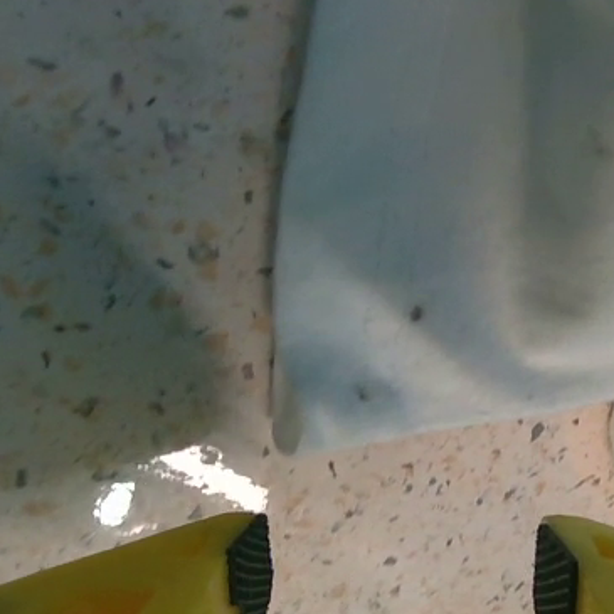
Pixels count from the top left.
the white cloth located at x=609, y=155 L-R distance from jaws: 3.3 centimeters to the right
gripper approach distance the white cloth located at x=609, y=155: 3.8 centimeters
